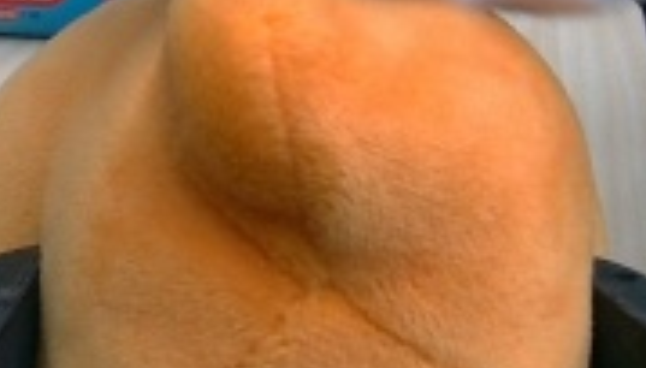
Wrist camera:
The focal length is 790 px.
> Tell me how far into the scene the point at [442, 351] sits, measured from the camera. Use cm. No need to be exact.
Measured from the camera, the point at [442, 351] is 7 centimetres away.
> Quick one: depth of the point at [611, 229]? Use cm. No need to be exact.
The z-distance from the camera to the point at [611, 229] is 27 centimetres.
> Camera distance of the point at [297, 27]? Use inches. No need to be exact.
The distance between the lens and the point at [297, 27] is 3 inches.
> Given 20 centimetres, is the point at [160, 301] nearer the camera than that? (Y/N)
Y
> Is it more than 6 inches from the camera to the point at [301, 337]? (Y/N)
N
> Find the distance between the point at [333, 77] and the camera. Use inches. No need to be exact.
In this image, the depth of the point at [333, 77] is roughly 3 inches.
